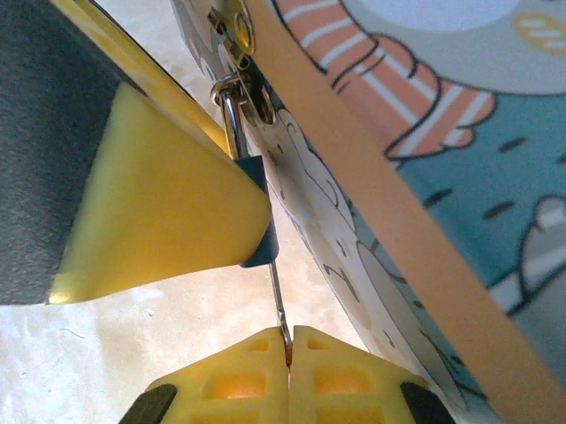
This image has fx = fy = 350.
Give me the depth of the spot at <293, 253>.

14.0 centimeters

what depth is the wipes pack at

I don't see any wipes pack in this image.

I want to know how far the spot at <174, 61> is from the camera.

18.4 centimeters

What's the range from the camera to the padlock?

7.8 centimeters

